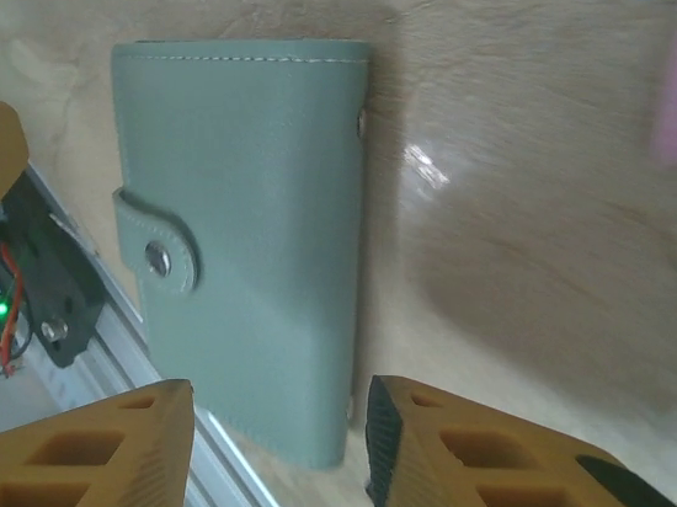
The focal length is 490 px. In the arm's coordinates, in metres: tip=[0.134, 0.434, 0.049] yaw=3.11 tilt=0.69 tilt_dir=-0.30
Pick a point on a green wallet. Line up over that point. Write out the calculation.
Green wallet: at (246, 179)
Spot straight below the gripper: (353, 343)
Offset right in the image ≈ -0.023 m
Offset up in the image ≈ 0.038 m
Image right, in the arm's axes = (cos(yaw), sin(yaw)) = (cos(3.11), sin(3.11)) = (-1.000, 0.032)
Image up, in the arm's axes = (-sin(yaw), cos(yaw)) = (-0.032, -1.000)
Move = offset right * image right + offset up * image up = -0.023 * (-1.000, 0.032) + 0.038 * (-0.032, -1.000) = (0.022, -0.039) m
Goal = tip + move = (0.134, 0.434) + (0.022, -0.039) = (0.156, 0.395) m
Distance to move = sqrt(0.022^2 + (-0.039)^2) = 0.045 m
Lined up to begin with (within 0.02 m)? 0.045 >= 0.02, so no
